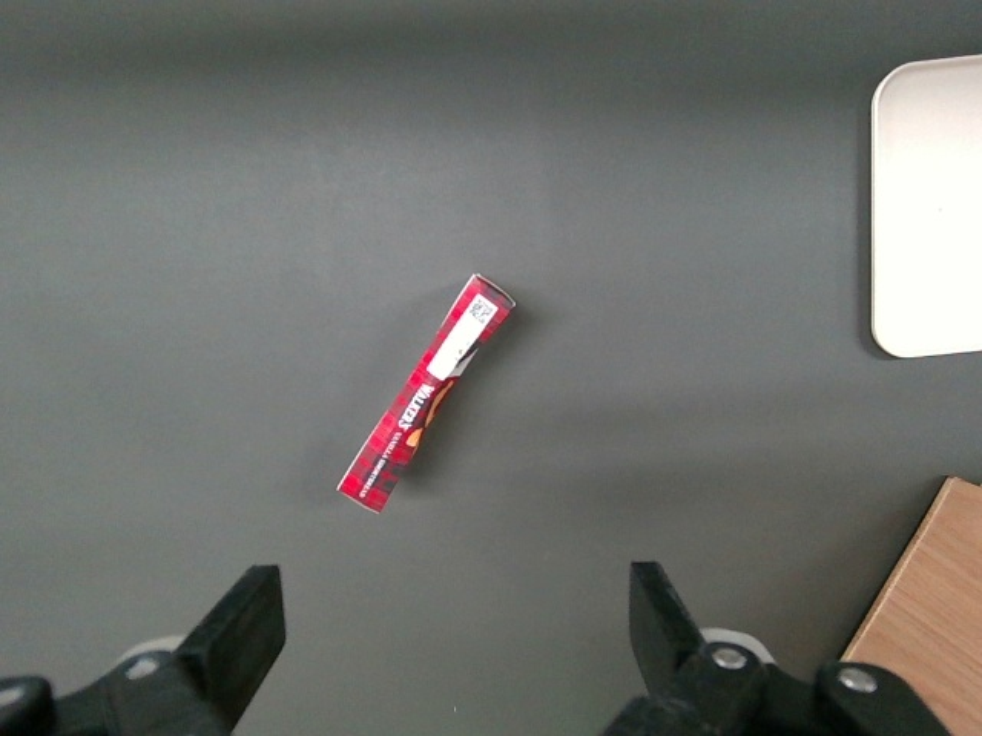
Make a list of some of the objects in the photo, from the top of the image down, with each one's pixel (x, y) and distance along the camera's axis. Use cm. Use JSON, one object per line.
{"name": "white plastic tray", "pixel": [927, 115], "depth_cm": 52.9}
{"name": "red plaid box", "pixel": [479, 310], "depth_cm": 47.8}
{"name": "brown wooden board", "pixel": [924, 626], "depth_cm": 55.9}

